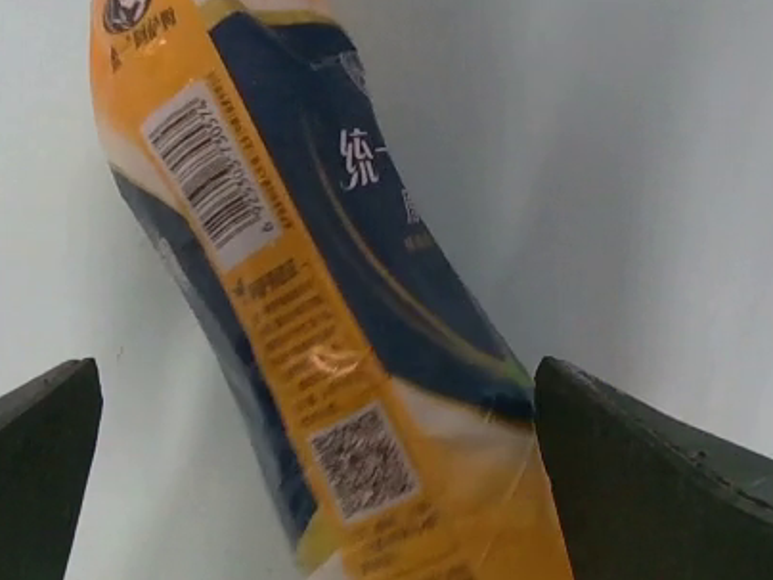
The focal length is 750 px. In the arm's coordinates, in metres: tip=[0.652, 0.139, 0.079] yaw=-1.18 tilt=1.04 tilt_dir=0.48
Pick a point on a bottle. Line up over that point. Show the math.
Bottle: at (385, 401)
Where the gripper would land: (314, 374)
Offset right in the image ~ 0.015 m
Offset up in the image ~ -0.005 m
Image right, in the arm's axes = (cos(yaw), sin(yaw)) = (cos(-1.18), sin(-1.18)) = (0.381, -0.925)
Image up, in the arm's axes = (-sin(yaw), cos(yaw)) = (0.925, 0.381)
Move = offset right * image right + offset up * image up = 0.015 * (0.381, -0.925) + (-0.005) * (0.925, 0.381) = (0.001, -0.016) m
New position = tip + move = (0.652, 0.139) + (0.001, -0.016) = (0.653, 0.123) m
Distance to move = sqrt(0.001**2 + (-0.016)**2) = 0.016 m
Lined up to begin with (within 0.02 m)? 0.016 < 0.02, so yes
